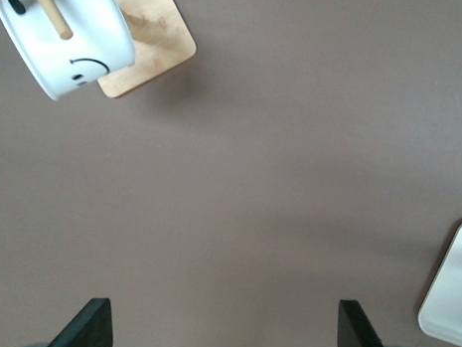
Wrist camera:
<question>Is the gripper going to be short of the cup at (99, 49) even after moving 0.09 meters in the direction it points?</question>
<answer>yes</answer>
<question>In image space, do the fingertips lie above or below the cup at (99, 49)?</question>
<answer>below</answer>
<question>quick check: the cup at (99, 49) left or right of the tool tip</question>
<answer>left</answer>
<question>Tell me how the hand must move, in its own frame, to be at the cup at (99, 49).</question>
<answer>0.118 meters to the left; 0.155 meters up; 0.176 meters forward</answer>
